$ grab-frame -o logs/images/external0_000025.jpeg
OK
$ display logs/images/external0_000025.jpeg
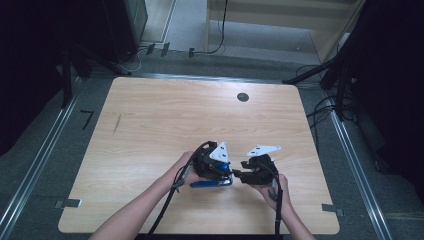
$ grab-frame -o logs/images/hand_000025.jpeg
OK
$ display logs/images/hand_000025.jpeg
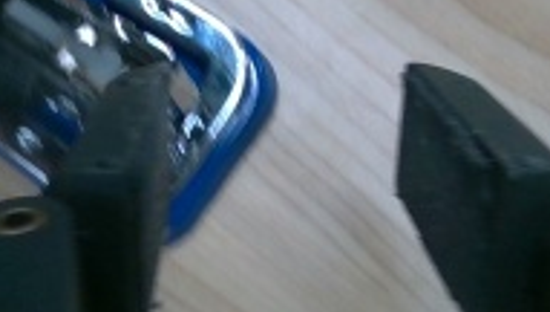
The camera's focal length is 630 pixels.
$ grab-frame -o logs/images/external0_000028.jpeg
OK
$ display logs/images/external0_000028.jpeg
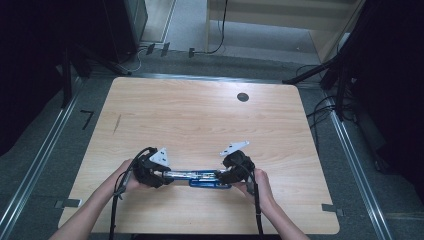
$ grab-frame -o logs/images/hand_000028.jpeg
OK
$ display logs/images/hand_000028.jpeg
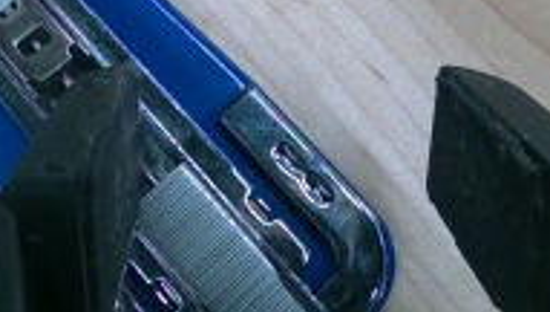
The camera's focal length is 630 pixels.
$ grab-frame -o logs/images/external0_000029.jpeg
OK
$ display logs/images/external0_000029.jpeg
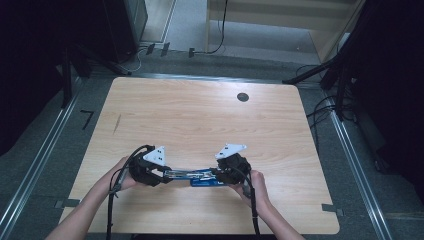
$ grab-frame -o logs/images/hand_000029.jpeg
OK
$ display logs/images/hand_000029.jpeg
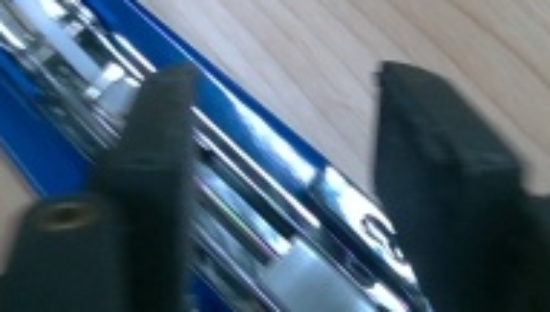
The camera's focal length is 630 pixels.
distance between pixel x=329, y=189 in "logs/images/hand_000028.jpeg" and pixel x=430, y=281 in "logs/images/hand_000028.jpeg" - 3cm.
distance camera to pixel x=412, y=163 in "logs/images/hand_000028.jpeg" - 14cm.
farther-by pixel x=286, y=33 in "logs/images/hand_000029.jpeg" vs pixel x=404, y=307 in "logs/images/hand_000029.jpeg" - 3cm.
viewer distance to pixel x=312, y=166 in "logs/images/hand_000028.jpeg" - 13cm.
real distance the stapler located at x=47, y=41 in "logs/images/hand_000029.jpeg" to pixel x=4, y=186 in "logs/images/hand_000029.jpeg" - 4cm.
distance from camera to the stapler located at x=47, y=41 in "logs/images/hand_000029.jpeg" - 13cm.
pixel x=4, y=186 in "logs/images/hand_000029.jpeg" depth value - 15cm.
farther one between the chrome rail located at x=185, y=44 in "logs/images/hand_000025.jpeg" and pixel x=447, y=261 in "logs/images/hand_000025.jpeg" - The chrome rail located at x=185, y=44 in "logs/images/hand_000025.jpeg".
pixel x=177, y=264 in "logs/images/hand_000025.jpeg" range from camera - 15cm.
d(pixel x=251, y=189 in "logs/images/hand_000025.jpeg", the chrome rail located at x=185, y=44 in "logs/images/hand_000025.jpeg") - 4cm.
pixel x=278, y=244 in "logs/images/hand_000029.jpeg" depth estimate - 14cm.
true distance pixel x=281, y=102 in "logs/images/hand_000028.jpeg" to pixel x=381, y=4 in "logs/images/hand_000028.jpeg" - 3cm.
